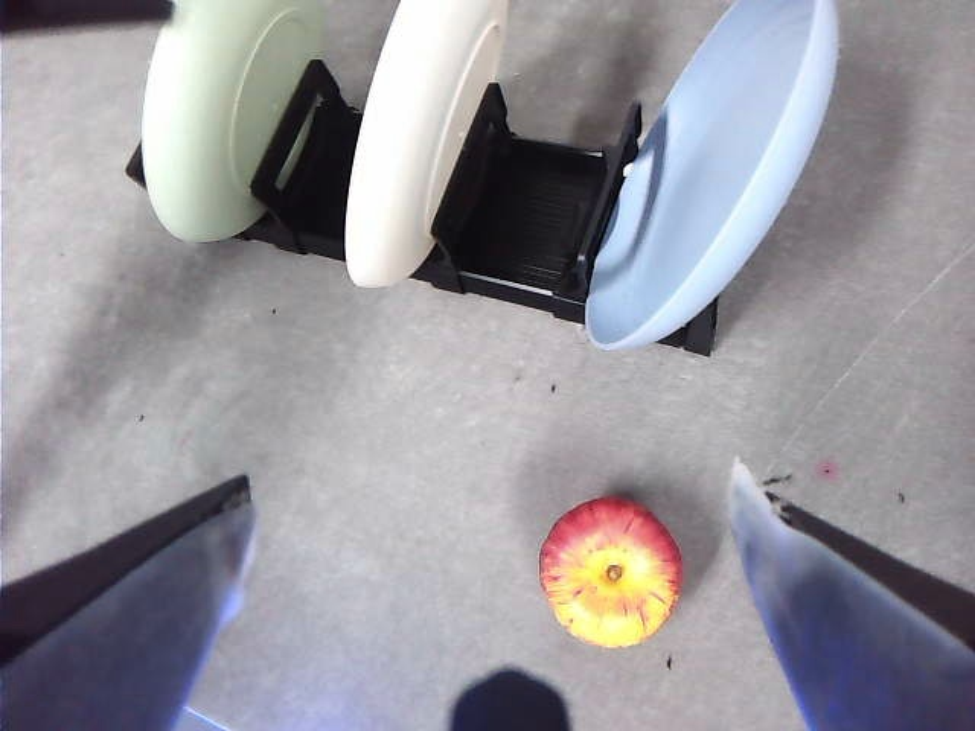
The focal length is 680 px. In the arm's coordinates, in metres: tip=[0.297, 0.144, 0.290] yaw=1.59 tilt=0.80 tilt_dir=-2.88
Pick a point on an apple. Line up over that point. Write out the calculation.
Apple: at (600, 594)
Spot straight below the gripper: (610, 600)
Gap right in the image ≈ 0.022 m
Gap up in the image ≈ -0.020 m
Image right, in the arm's axes = (cos(yaw), sin(yaw)) = (cos(1.59), sin(1.59)) = (-0.019, 1.000)
Image up, in the arm's axes = (-sin(yaw), cos(yaw)) = (-1.000, -0.019)
Move = gap right · image right + gap up · image up = 0.022 · (-0.019, 1.000) + (-0.020) · (-1.000, -0.019) = (0.020, 0.022) m
New position = tip + move = (0.297, 0.144) + (0.020, 0.022) = (0.317, 0.166) m
Distance to move = √(0.020² + 0.022²) = 0.030 m
Lined up before moving (within 0.02 m)? 0.030 ≥ 0.02, so no
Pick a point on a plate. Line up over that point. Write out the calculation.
Plate: at (232, 60)
Spot straight below the gripper: (610, 600)
Gap right in the image ≈ -0.174 m
Gap up in the image ≈ 0.261 m
Image right, in the arm's axes = (cos(yaw), sin(yaw)) = (cos(1.59), sin(1.59)) = (-0.019, 1.000)
Image up, in the arm's axes = (-sin(yaw), cos(yaw)) = (-1.000, -0.019)
Move = gap right · image right + gap up · image up = -0.174 · (-0.019, 1.000) + 0.261 · (-1.000, -0.019) = (-0.258, -0.179) m
New position = tip + move = (0.297, 0.144) + (-0.258, -0.179) = (0.039, -0.035) m
Distance to move = √((-0.258)² + (-0.179)²) = 0.314 m
Lined up before moving (within 0.02 m)? 0.314 ≥ 0.02, so no
